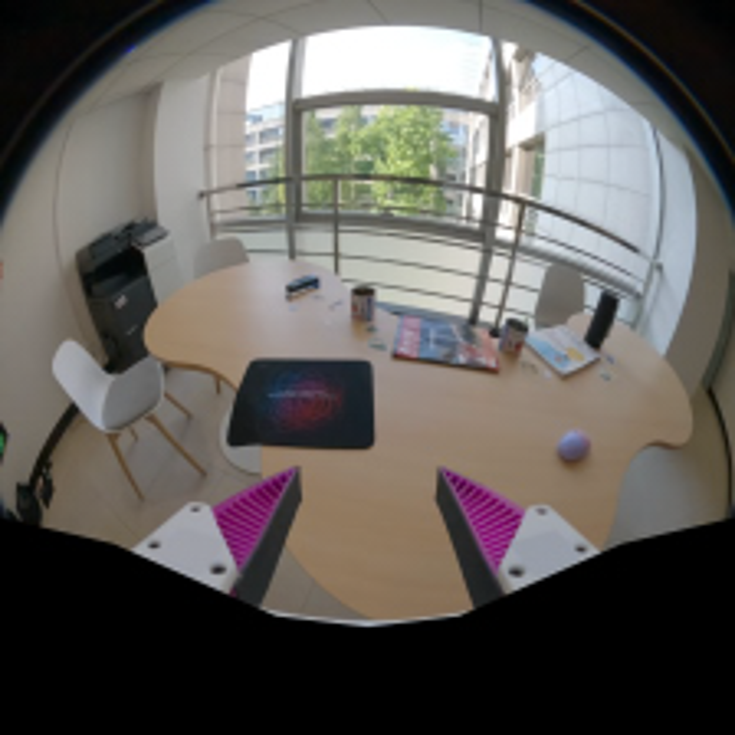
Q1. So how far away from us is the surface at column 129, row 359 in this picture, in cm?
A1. 138.0 centimetres

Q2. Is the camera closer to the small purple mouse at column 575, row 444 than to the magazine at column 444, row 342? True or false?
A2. true

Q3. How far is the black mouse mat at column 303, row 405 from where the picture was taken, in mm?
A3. 572 millimetres

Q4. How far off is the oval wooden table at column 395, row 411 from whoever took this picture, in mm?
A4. 569 millimetres

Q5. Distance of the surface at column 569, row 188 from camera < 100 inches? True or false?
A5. true

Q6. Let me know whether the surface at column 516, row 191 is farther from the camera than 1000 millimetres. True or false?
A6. true

